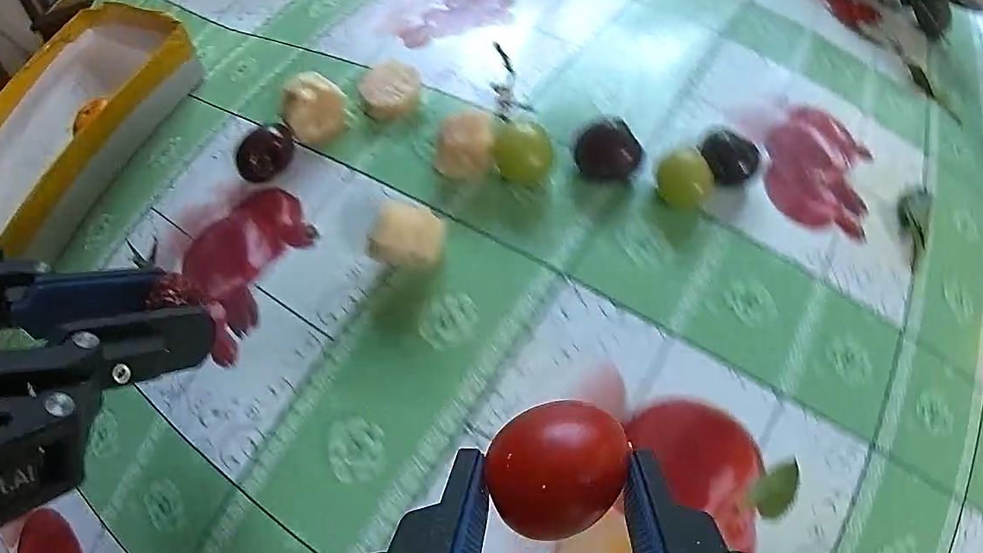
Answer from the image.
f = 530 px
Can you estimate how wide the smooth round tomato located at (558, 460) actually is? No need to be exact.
32 millimetres
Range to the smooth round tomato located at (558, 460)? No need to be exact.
107 millimetres
